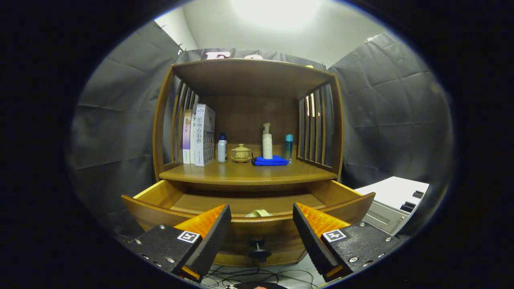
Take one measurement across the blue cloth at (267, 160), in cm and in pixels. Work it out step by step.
Actual span ~ 13.6 cm
Edges: (253, 160), (288, 160)
Span in the image = 288 - 253 = 35 px
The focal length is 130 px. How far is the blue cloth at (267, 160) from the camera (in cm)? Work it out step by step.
Depth = focal length * actual span / span in the image = 130 * 13.6 / 35 = 50.5 cm
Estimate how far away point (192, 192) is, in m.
0.428
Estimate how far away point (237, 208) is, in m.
0.351
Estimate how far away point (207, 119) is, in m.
0.457
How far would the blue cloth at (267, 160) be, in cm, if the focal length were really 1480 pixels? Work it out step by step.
Depth = focal length * actual span / span in the image = 1480 * 13.6 / 35 = 575.1 cm
